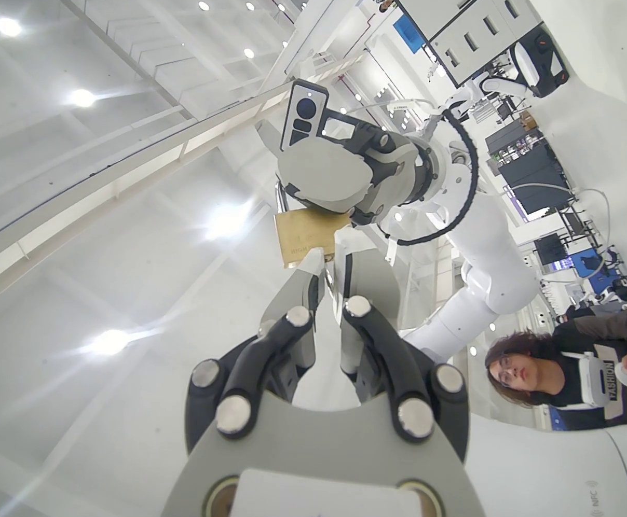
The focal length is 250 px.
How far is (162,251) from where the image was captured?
267.2cm

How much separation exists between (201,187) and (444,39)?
112.97 inches

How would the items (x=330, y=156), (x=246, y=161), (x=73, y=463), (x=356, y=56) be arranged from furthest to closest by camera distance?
(x=356, y=56), (x=246, y=161), (x=73, y=463), (x=330, y=156)

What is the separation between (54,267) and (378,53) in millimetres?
6723

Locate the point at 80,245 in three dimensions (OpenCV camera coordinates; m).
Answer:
(-2.188, -0.121, 2.257)

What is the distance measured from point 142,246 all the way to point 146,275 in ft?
1.012

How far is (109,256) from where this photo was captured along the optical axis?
93.48 inches

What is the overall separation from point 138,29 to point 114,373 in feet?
14.249

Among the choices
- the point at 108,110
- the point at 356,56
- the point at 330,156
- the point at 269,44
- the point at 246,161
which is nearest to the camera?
the point at 330,156

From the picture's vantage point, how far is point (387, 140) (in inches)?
6.35

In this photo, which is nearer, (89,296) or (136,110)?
(89,296)

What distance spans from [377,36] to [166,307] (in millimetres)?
6548

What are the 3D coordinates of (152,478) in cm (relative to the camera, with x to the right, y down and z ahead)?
(-140.9, 193.3, 211.2)

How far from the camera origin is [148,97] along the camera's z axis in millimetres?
3086

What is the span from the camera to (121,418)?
2.130m

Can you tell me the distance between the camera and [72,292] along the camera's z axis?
7.060 feet

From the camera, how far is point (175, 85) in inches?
127.06

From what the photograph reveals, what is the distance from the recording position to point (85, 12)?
105.92 inches

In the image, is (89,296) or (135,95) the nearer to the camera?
(89,296)

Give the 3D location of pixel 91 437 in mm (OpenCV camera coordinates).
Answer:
(-1857, 1507, 1980)

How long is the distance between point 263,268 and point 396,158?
3.195 metres

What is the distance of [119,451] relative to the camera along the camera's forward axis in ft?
6.740

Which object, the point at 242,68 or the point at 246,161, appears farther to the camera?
the point at 242,68
